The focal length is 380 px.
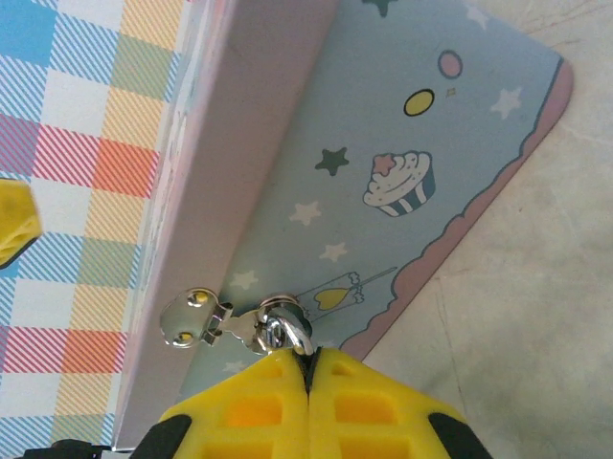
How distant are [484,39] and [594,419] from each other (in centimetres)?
7.3

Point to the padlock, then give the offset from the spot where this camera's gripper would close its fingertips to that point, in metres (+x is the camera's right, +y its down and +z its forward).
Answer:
[283, 331], offset (-0.006, -0.010, 0.002)

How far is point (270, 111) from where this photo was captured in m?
0.067

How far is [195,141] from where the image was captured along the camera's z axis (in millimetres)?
67

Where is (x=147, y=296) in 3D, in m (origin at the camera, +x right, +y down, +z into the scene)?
(-0.038, 0.016, 0.091)

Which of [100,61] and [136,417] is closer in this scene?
[136,417]

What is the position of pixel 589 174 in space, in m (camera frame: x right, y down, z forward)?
(0.059, -0.012, 0.076)

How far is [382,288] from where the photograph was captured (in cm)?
10.8

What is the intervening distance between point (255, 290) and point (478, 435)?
6.4 cm

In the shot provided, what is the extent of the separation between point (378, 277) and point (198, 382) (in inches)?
2.56

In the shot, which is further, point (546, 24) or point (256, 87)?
point (546, 24)

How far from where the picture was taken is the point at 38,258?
635 mm

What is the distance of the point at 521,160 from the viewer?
89 millimetres

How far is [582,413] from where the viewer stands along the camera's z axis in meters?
0.070

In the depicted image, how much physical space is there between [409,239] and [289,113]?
0.157 ft

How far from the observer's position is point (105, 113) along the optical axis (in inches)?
24.85

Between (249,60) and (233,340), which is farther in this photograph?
(233,340)

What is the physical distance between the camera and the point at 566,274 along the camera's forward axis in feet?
0.253

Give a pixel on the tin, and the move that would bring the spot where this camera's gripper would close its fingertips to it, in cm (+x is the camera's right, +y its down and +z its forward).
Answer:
[383,143], offset (1.6, -5.3, -1.4)
